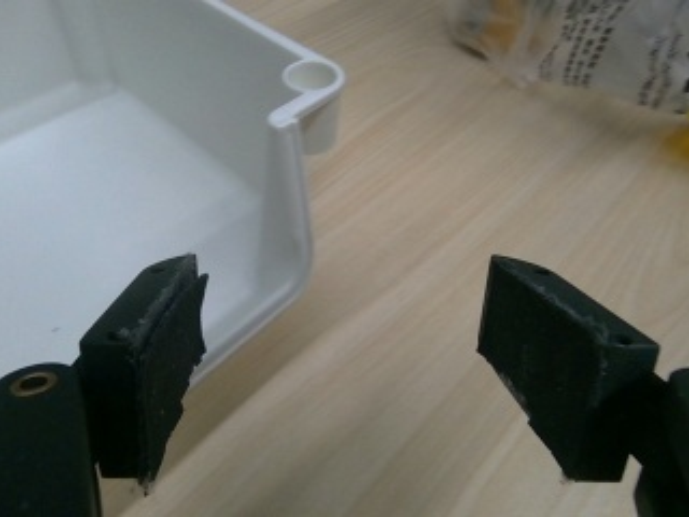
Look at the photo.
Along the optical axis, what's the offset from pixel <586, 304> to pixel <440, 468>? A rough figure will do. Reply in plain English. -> Looks like 0.07 m.
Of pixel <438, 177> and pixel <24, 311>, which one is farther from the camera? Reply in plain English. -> Pixel <438, 177> is the more distant one.
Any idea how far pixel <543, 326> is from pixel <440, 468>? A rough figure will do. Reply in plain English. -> It comes to 0.09 m.
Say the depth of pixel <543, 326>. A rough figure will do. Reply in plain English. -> 0.08 m, roughly.
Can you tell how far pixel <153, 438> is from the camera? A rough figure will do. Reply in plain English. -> Estimated at 0.07 m.
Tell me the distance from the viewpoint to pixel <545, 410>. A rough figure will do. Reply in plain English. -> Maybe 0.08 m.
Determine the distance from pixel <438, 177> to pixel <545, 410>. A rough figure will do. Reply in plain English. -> It's about 0.16 m.
